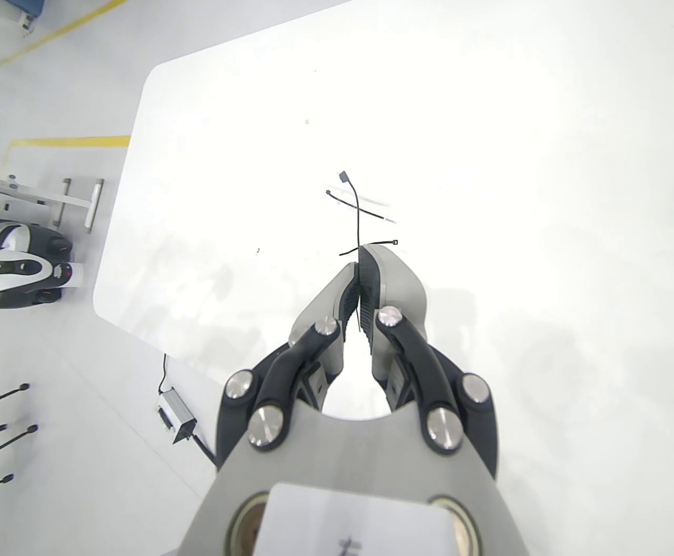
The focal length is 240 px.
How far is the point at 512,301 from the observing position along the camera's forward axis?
0.730ft

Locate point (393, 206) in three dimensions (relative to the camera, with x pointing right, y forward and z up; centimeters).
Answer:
(4.3, 28.1, 6.4)

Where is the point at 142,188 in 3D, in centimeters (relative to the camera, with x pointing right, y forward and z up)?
(-46.4, 50.8, 15.4)

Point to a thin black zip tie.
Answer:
[357,211]

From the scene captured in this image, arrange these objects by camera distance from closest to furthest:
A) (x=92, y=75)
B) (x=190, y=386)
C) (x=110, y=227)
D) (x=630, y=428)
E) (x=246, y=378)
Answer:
(x=246, y=378) → (x=630, y=428) → (x=110, y=227) → (x=190, y=386) → (x=92, y=75)

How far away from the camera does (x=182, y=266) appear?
0.426 m

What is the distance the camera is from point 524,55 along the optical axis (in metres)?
0.240

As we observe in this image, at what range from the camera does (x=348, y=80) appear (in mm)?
326

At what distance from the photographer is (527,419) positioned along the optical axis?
0.208m

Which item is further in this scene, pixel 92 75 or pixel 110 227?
pixel 92 75

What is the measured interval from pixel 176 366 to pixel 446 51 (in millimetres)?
1841

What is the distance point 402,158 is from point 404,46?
0.147 metres

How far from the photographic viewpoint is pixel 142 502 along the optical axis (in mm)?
1399

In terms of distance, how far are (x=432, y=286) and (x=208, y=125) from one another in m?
0.495

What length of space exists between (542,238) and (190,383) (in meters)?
1.737

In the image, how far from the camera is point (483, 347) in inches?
8.96

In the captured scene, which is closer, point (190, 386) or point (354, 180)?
point (354, 180)

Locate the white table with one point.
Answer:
(474, 132)

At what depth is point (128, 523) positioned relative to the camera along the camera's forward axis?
4.729ft
